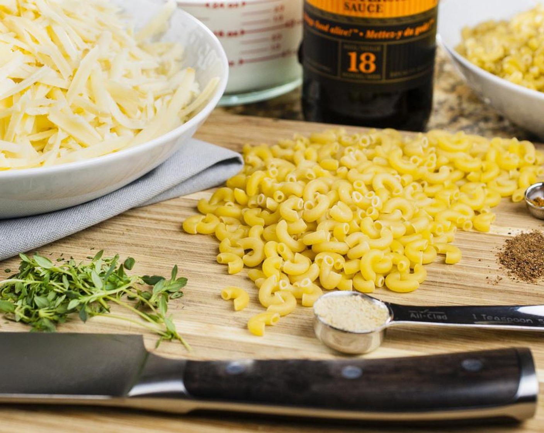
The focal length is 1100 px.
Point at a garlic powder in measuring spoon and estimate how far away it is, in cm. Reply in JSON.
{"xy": [351, 313], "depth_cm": 43.9}
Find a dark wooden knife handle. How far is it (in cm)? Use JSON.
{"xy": [371, 381], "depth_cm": 40.3}
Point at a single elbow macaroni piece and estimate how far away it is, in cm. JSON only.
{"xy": [328, 274], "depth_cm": 47.2}
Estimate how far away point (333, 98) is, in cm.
60.3
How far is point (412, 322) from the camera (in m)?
0.437
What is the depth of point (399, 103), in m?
0.601
